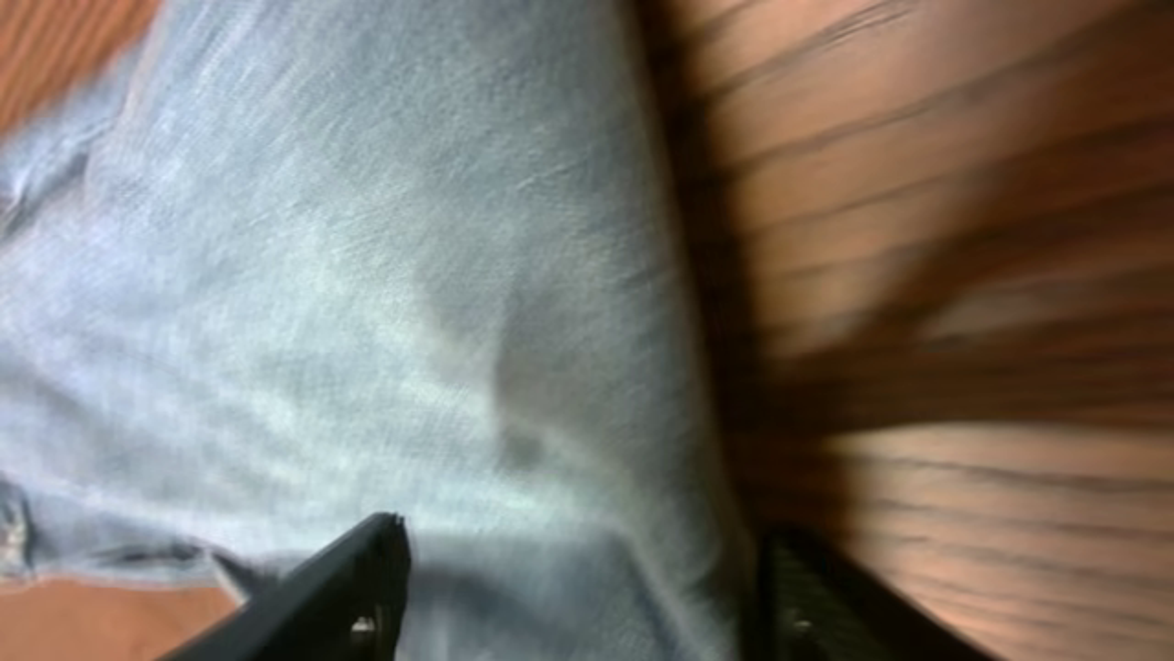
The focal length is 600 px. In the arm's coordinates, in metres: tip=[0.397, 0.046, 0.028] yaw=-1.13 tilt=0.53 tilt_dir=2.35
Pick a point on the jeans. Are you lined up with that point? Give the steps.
Jeans: at (406, 314)
Going straight down, the gripper lands at: (641, 453)
Error right in the picture ≈ -0.058 m
Error up in the picture ≈ 0.012 m
Picture right, in the arm's axes = (cos(yaw), sin(yaw)) = (cos(-1.13), sin(-1.13)) = (0.427, -0.904)
Picture up, in the arm's axes = (-sin(yaw), cos(yaw)) = (0.904, 0.427)
Move = error right * picture right + error up * picture up = -0.058 * (0.427, -0.904) + 0.012 * (0.904, 0.427) = (-0.014, 0.058) m
Goal = tip + move = (0.397, 0.046) + (-0.014, 0.058) = (0.383, 0.104) m
Length of the move = sqrt((-0.014)^2 + 0.058^2) = 0.060 m
Lined up (within 0.02 m)? 0.060 >= 0.02, so no
